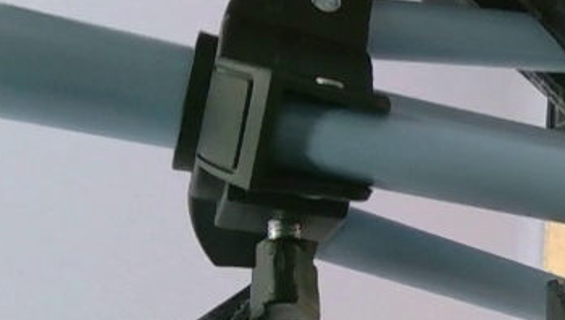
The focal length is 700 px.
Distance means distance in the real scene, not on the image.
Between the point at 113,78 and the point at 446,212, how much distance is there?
53.8 cm

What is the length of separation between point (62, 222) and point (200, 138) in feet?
1.60

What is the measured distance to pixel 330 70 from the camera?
0.12 meters

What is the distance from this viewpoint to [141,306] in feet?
1.90

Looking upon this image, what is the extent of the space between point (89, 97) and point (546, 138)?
77 millimetres

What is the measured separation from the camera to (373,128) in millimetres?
111

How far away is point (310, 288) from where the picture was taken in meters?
0.12

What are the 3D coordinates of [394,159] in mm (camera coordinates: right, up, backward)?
(18, 0, -111)

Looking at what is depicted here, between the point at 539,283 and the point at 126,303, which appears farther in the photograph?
the point at 126,303

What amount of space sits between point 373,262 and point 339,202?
0.103 ft

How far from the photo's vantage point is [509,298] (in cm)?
15.5

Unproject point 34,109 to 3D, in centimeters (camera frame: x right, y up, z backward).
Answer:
(-3.9, 0.8, -12.6)

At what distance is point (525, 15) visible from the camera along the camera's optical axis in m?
0.15

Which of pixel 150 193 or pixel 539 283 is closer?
pixel 539 283

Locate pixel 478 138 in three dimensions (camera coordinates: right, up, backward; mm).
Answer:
(32, 4, -112)

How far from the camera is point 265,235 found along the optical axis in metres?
0.13

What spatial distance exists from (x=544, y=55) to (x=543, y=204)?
0.173ft

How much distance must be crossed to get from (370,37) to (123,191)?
0.47 m

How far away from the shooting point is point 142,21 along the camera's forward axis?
2.000ft

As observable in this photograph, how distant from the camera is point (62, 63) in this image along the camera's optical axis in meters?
0.12
